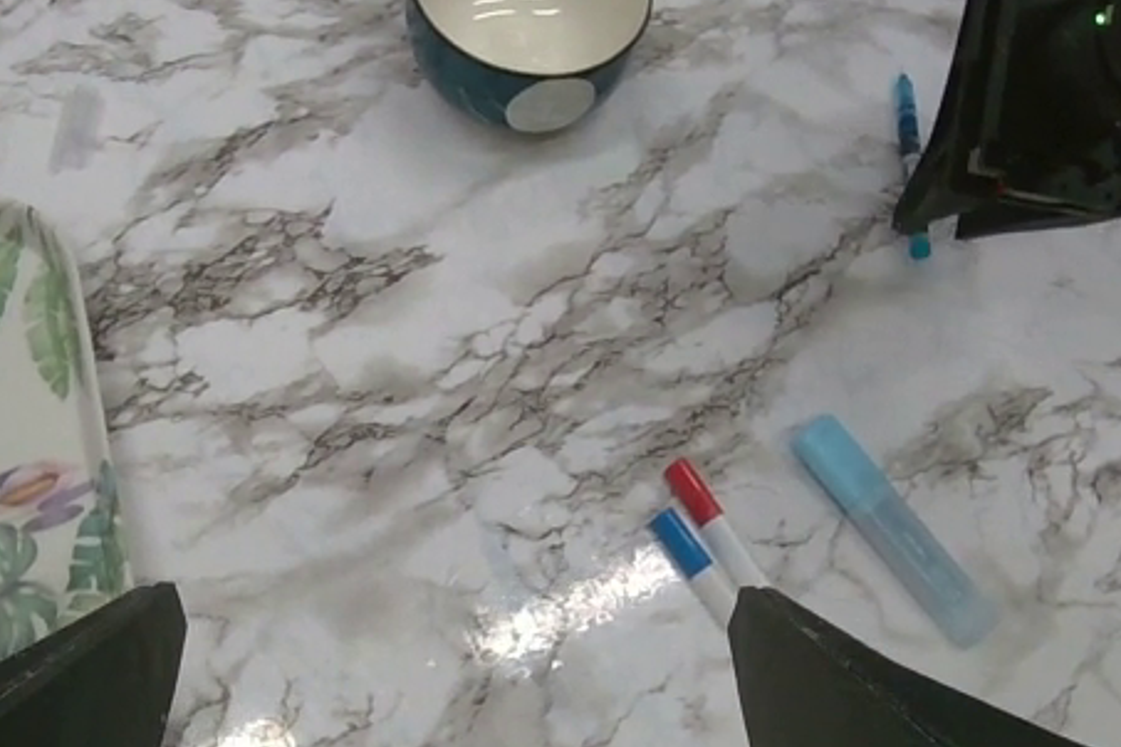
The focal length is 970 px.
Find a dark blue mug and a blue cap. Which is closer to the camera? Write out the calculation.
Dark blue mug: at (528, 8), depth ≈ 47.7 cm
Blue cap: at (676, 540), depth ≈ 41.4 cm
Compare the depths: 41.4 < 47.7
Answer: blue cap
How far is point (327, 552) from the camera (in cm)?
39.7
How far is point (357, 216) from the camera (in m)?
0.454
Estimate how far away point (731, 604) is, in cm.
40.9
